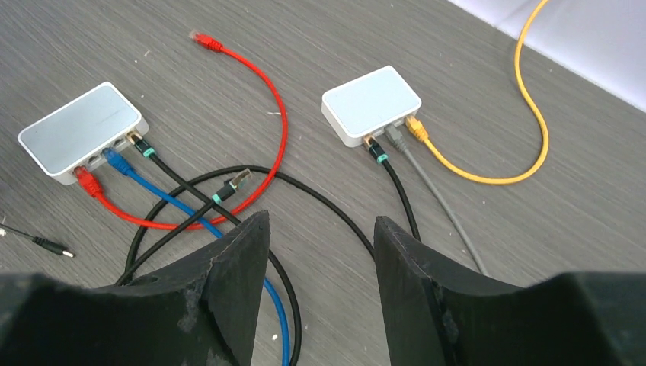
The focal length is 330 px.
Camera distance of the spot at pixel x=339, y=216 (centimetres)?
34.3cm.
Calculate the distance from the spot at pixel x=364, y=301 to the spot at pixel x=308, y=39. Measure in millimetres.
338mm.
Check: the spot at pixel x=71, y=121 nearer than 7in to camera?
No.
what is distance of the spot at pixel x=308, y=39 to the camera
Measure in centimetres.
44.3cm.
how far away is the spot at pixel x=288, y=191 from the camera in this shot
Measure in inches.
13.8in.
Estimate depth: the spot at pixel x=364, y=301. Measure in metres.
0.312m.
